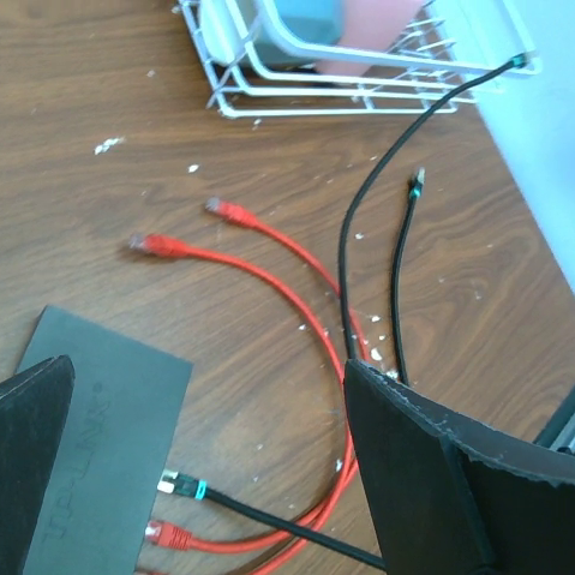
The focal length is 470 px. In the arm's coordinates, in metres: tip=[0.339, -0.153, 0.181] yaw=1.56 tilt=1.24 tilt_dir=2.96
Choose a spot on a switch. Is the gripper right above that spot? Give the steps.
Switch: pixel (99, 419)
Where the gripper would land: (97, 411)
Error right in the picture ~ 0.001 m
Error up in the picture ~ -0.004 m
Picture right, in the arm's axes = (cos(yaw), sin(yaw)) = (cos(1.56), sin(1.56)) = (0.011, 1.000)
Picture up, in the arm's axes = (-sin(yaw), cos(yaw)) = (-1.000, 0.011)
Move = error right * picture right + error up * picture up = 0.001 * (0.011, 1.000) + (-0.004) * (-1.000, 0.011) = (0.004, 0.001) m
Target = tip + move = (0.339, -0.153) + (0.004, 0.001) = (0.343, -0.152) m
Length of the move = sqrt(0.004**2 + 0.001**2) = 0.004 m
Lined up (within 0.02 m)? 0.004 < 0.02, so yes
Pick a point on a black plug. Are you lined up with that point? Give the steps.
Black plug: pixel (177, 485)
Where the gripper would land: (97, 411)
Error right in the picture ~ 0.053 m
Error up in the picture ~ -0.040 m
Picture right, in the arm's axes = (cos(yaw), sin(yaw)) = (cos(1.56), sin(1.56)) = (0.011, 1.000)
Picture up, in the arm's axes = (-sin(yaw), cos(yaw)) = (-1.000, 0.011)
Move = error right * picture right + error up * picture up = 0.053 * (0.011, 1.000) + (-0.040) * (-1.000, 0.011) = (0.041, 0.053) m
Target = tip + move = (0.339, -0.153) + (0.041, 0.053) = (0.380, -0.100) m
Length of the move = sqrt(0.041**2 + 0.053**2) = 0.067 m
Lined up (within 0.02 m)? 0.067 >= 0.02, so no
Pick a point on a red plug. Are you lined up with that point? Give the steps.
Red plug: pixel (165, 533)
Where the gripper would land: (97, 411)
Error right in the picture ~ 0.049 m
Error up in the picture ~ -0.067 m
Picture right, in the arm's axes = (cos(yaw), sin(yaw)) = (cos(1.56), sin(1.56)) = (0.011, 1.000)
Picture up, in the arm's axes = (-sin(yaw), cos(yaw)) = (-1.000, 0.011)
Move = error right * picture right + error up * picture up = 0.049 * (0.011, 1.000) + (-0.067) * (-1.000, 0.011) = (0.068, 0.048) m
Target = tip + move = (0.339, -0.153) + (0.068, 0.048) = (0.407, -0.105) m
Length of the move = sqrt(0.068**2 + 0.048**2) = 0.083 m
Lined up (within 0.02 m)? 0.083 >= 0.02, so no
